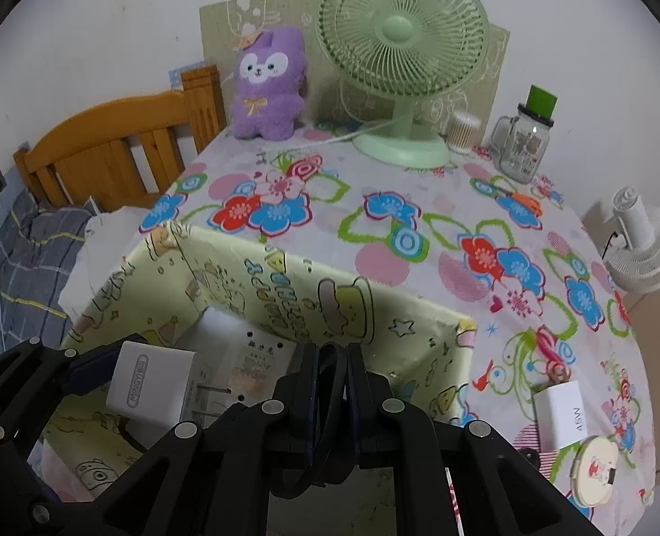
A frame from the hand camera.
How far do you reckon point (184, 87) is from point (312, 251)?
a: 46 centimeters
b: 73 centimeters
a

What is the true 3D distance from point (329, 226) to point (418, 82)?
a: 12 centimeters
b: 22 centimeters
b

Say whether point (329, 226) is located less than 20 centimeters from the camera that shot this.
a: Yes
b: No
b

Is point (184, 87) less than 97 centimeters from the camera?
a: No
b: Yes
b

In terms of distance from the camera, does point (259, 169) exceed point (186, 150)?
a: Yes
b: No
b

